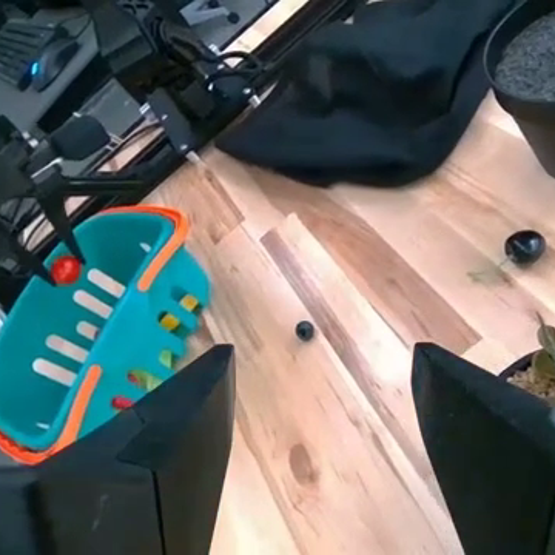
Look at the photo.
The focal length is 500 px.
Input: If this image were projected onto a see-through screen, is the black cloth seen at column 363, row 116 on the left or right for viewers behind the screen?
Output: Left.
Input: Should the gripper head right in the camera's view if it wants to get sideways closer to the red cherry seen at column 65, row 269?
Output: No.
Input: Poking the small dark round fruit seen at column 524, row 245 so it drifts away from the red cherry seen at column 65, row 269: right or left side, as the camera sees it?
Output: Left.
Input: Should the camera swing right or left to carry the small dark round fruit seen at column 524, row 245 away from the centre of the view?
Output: Left.
